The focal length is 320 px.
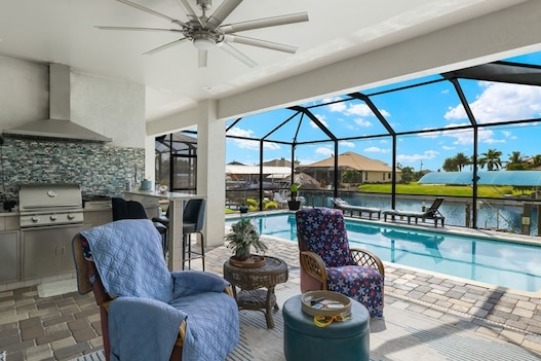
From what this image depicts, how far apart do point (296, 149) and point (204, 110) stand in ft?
19.0

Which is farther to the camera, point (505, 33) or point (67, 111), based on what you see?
point (67, 111)

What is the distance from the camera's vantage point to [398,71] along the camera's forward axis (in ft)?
12.4

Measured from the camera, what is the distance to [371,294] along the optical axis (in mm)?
3051

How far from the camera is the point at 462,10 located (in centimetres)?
300

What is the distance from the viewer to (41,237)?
4.10 metres

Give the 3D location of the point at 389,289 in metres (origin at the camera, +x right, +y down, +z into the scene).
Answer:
(1.49, 1.36, 3.96)

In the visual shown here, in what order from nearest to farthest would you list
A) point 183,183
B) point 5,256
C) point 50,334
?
1. point 50,334
2. point 5,256
3. point 183,183

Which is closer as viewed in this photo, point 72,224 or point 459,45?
point 459,45

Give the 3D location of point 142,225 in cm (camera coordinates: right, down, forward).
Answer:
(-107, 38, 264)

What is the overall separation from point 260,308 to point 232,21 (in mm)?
2807

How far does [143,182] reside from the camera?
503 cm

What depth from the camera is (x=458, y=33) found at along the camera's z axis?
3.28 meters

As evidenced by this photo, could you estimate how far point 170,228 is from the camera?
13.0ft

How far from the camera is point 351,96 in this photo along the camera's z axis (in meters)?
7.60

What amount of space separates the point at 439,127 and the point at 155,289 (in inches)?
312

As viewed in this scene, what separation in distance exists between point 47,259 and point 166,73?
304 cm

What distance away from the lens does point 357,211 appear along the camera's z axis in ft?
32.5

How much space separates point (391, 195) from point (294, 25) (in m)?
7.43

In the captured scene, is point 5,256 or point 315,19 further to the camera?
point 5,256

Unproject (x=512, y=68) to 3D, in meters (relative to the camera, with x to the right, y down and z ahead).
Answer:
(4.38, -2.02, 5.70)

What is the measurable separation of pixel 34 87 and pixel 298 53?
375 cm

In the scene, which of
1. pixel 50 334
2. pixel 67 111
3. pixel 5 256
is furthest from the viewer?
pixel 67 111
